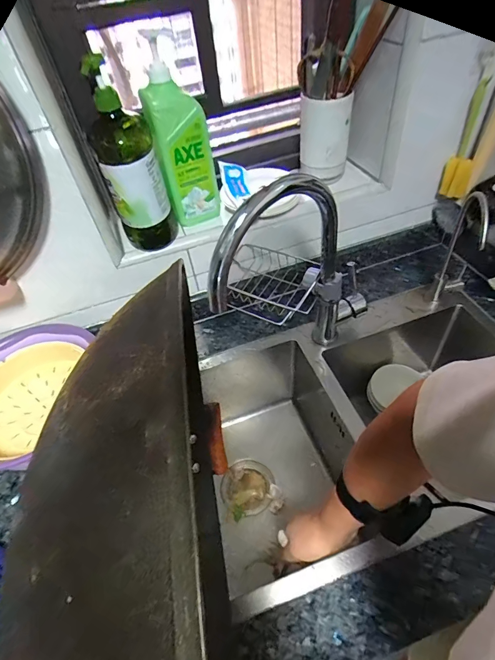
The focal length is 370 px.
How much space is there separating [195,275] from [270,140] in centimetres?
35.6

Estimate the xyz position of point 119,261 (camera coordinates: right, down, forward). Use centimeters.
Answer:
(-22.9, -12.2, 65.8)

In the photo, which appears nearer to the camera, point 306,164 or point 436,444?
point 436,444

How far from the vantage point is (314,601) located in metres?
0.46

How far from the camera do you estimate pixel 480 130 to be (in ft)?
2.45

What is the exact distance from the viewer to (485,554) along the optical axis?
0.47 meters

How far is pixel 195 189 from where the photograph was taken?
0.65 meters

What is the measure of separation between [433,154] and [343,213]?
0.732ft

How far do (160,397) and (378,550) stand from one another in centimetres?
48.1

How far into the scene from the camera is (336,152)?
0.69 meters

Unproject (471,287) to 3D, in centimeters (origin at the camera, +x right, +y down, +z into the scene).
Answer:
(46.0, -8.7, 75.4)

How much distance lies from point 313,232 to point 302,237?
0.02m

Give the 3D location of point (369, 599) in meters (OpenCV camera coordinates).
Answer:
(0.149, 0.330, 0.451)

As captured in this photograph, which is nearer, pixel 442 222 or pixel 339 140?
pixel 339 140

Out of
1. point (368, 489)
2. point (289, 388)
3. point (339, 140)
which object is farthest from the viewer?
point (289, 388)

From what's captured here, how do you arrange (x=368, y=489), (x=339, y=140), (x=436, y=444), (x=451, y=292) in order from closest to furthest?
1. (x=436, y=444)
2. (x=368, y=489)
3. (x=339, y=140)
4. (x=451, y=292)

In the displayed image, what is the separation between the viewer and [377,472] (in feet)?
1.36

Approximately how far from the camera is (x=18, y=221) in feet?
1.78

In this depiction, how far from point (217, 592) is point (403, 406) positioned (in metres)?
0.33

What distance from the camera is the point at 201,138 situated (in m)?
0.60

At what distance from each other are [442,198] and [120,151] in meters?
0.64

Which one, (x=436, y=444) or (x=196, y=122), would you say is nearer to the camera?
(x=436, y=444)

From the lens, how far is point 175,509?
0.354 ft
